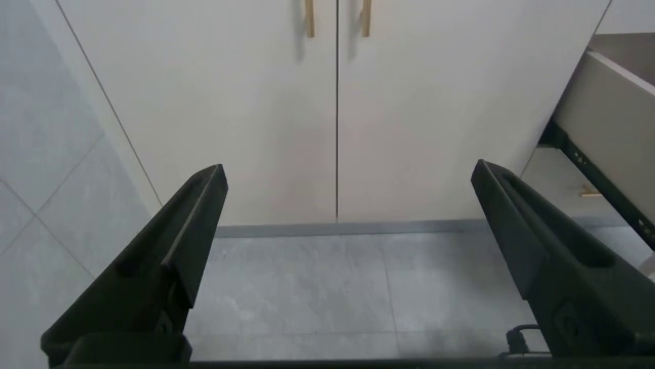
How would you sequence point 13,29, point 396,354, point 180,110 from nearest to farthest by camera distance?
point 13,29 → point 180,110 → point 396,354

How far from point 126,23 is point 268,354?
0.691 metres

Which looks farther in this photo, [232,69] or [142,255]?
[232,69]

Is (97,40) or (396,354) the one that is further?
(396,354)

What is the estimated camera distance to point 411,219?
0.858 meters

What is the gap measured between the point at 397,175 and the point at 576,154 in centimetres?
33.4

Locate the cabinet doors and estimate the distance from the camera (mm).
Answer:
(338,103), 607 mm

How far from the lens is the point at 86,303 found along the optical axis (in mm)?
68

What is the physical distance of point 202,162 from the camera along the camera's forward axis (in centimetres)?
68.7

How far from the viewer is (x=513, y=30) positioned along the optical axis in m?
0.524

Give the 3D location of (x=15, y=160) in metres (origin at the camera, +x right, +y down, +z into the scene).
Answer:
(-0.412, -0.035, 0.430)

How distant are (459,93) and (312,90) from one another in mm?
266

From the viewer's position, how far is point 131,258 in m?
0.080

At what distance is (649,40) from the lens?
1.813 feet

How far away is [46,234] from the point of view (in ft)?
1.570

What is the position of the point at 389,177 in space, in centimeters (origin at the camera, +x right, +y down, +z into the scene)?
(13.8, -2.1, 74.6)

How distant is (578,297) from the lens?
0.241 feet

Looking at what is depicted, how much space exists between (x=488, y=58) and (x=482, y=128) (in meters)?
0.147
